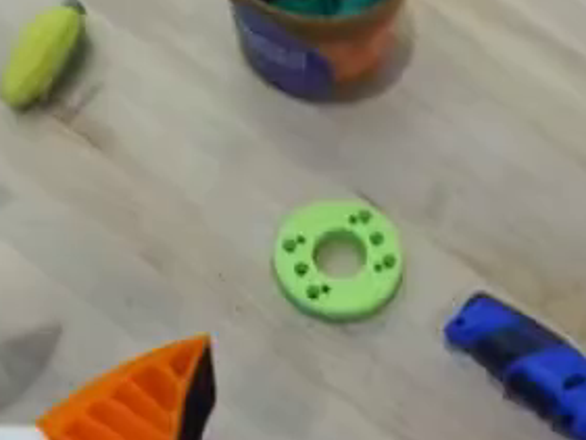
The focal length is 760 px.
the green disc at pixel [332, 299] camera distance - 51.5 centimetres.
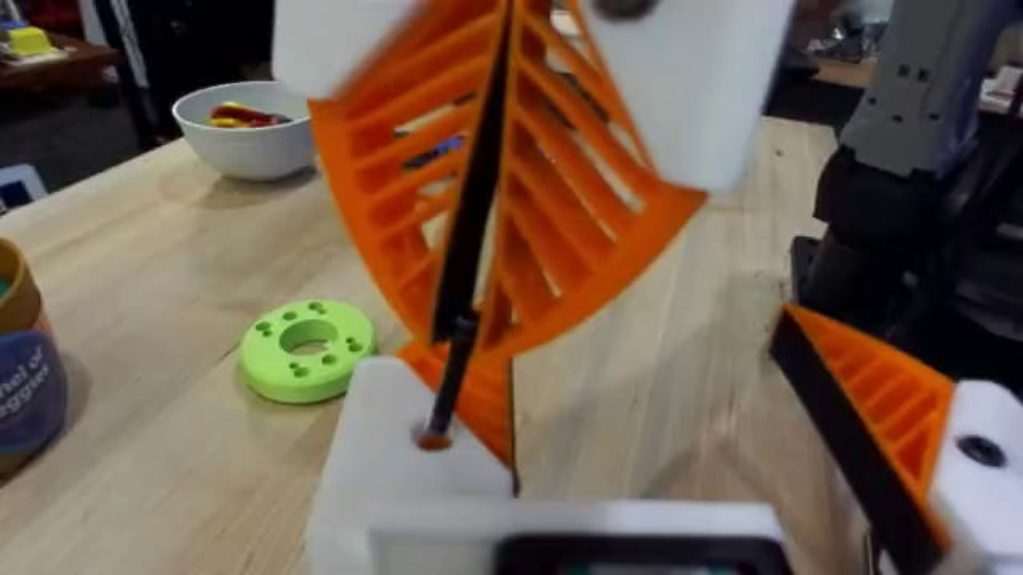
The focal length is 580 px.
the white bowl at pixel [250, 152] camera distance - 56.5 centimetres.
